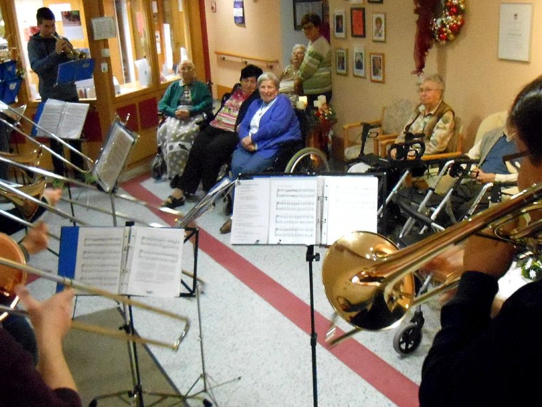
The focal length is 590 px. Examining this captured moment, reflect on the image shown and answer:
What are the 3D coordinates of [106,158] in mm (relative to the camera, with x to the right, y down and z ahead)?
(-901, -249, 3248)

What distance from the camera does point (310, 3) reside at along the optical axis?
7109 millimetres

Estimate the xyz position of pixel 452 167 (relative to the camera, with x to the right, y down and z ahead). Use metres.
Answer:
(1.17, -0.23, 3.78)

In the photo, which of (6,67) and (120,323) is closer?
(120,323)

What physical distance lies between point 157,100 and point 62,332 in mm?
5655

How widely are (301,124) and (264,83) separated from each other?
1.48 ft

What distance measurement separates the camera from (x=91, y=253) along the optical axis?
219 cm

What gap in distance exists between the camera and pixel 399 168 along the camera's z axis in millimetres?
3911

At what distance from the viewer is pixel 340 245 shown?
5.00 ft

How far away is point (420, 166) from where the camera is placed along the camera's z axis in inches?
156

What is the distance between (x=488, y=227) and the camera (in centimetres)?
110

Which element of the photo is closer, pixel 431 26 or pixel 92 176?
pixel 92 176

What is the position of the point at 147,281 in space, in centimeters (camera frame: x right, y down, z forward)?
(-45, 28, 215)

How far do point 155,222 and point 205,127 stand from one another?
1141 millimetres

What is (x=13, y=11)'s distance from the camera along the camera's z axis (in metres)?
5.56

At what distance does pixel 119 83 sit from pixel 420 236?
4326 mm

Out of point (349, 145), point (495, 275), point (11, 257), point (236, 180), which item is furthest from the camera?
point (349, 145)

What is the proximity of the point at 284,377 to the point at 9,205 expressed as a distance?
2.49 m

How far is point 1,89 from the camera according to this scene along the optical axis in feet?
15.6

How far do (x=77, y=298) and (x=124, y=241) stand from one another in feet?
5.63

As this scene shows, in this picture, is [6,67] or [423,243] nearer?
[423,243]

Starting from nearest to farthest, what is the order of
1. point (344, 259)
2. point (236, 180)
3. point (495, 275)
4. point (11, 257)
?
point (495, 275), point (344, 259), point (11, 257), point (236, 180)

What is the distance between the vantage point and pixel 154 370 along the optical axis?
2995 mm
